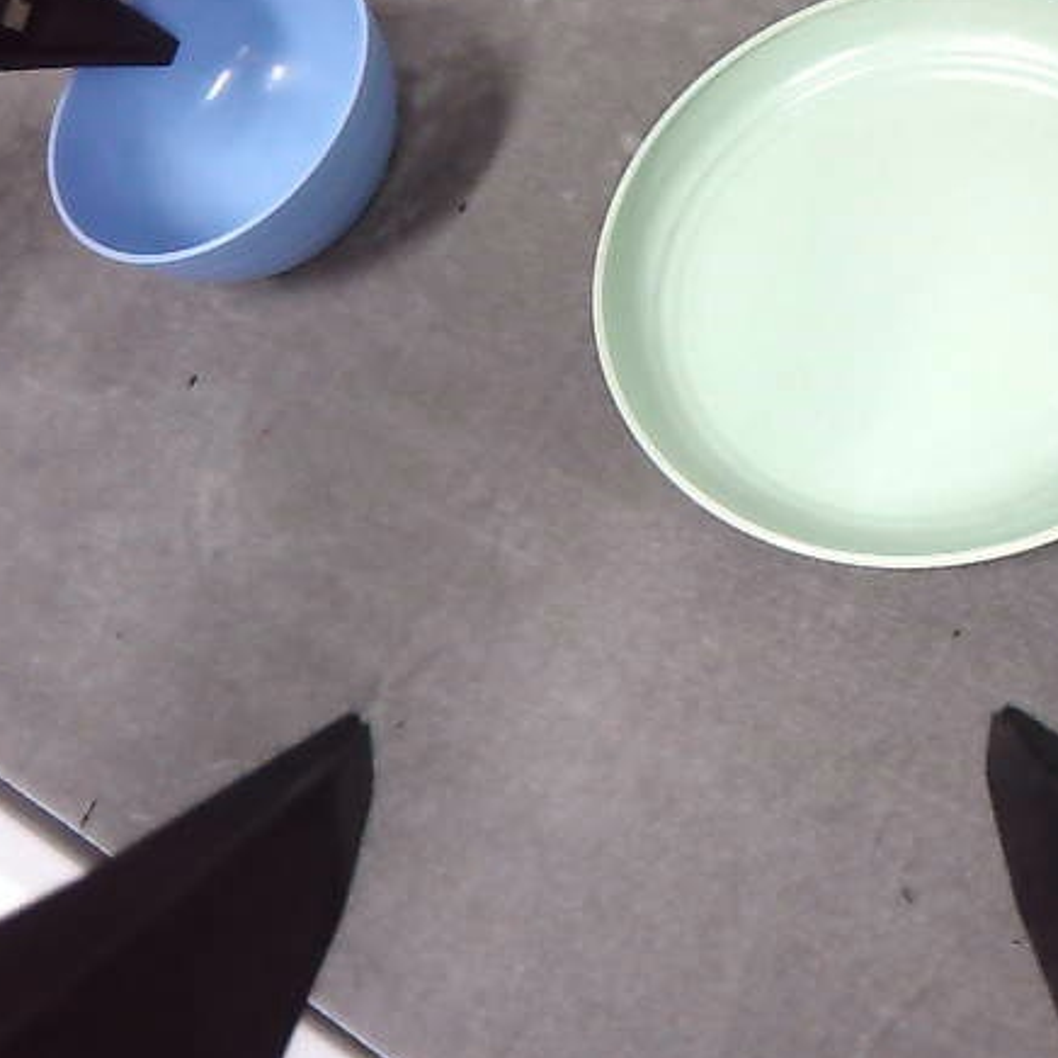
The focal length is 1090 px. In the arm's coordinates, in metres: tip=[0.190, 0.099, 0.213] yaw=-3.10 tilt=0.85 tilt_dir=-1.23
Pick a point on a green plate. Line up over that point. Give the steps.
Green plate: pixel (940, 270)
Going straight down, the gripper lands at: (906, 891)
Offset right in the image ≈ 0.027 m
Offset up in the image ≈ 0.185 m
Image right, in the arm's axes = (cos(yaw), sin(yaw)) = (cos(-3.10), sin(-3.10)) = (-0.999, -0.042)
Image up, in the arm's axes = (-sin(yaw), cos(yaw)) = (0.042, -0.999)
Move = offset right · image right + offset up · image up = 0.027 · (-0.999, -0.042) + 0.185 · (0.042, -0.999) = (-0.019, -0.186) m
Target = tip + move = (0.190, 0.099) + (-0.019, -0.186) = (0.171, -0.087) m
Distance to move = √((-0.019)² + (-0.186)²) = 0.187 m
Lined up before the move (within 0.02 m)? 0.187 ≥ 0.02, so no
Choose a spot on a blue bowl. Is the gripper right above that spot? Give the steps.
Blue bowl: pixel (226, 110)
Going straight down, the gripper lands at: (906, 891)
Offset right in the image ≈ -0.244 m
Offset up in the image ≈ 0.298 m
Image right, in the arm's axes = (cos(yaw), sin(yaw)) = (cos(-3.10), sin(-3.10)) = (-0.999, -0.042)
Image up, in the arm's axes = (-sin(yaw), cos(yaw)) = (0.042, -0.999)
Move = offset right · image right + offset up · image up = -0.244 · (-0.999, -0.042) + 0.298 · (0.042, -0.999) = (0.256, -0.287) m
Target = tip + move = (0.190, 0.099) + (0.256, -0.287) = (0.446, -0.188) m
Distance to move = √(0.256² + (-0.287)²) = 0.385 m
Lined up (within 0.02 m)? 0.385 ≥ 0.02, so no
